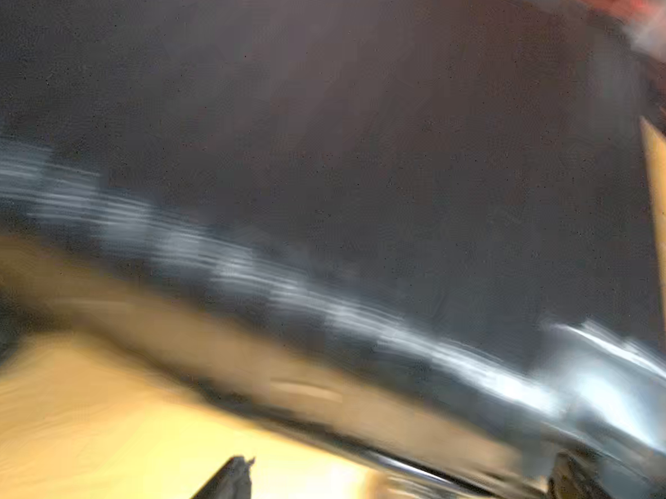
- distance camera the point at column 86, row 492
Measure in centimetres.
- 27.8 centimetres
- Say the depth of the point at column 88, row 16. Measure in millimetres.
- 185 millimetres
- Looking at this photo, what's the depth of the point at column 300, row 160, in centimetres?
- 16.5 centimetres
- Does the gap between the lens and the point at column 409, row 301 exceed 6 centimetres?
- Yes
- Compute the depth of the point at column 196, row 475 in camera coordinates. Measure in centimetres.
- 28.9 centimetres
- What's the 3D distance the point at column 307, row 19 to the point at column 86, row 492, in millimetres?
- 317 millimetres
